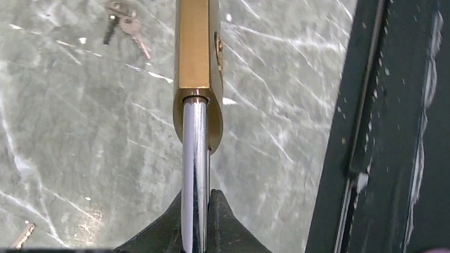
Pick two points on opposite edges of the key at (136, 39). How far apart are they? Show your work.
Actual span ~ 3.9 cm
Edge pixels: (126, 16), (143, 53)
Span in pixels = sqrt((143 - 126)**2 + (53 - 16)**2) = 41 px
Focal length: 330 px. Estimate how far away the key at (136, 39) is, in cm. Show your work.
Depth = focal length * actual span / span in pixels = 330 * 3.9 / 41 = 31.4 cm
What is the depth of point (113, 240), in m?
0.28
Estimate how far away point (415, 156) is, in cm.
35.4
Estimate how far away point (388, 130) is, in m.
0.35
